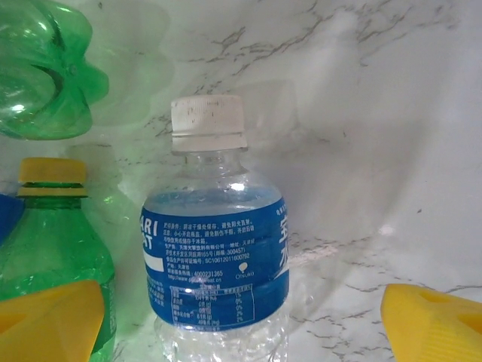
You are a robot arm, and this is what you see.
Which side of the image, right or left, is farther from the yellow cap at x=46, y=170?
Right

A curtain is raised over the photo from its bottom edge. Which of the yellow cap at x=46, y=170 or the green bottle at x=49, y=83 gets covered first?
The yellow cap

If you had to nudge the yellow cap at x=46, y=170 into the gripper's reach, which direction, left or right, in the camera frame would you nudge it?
Right

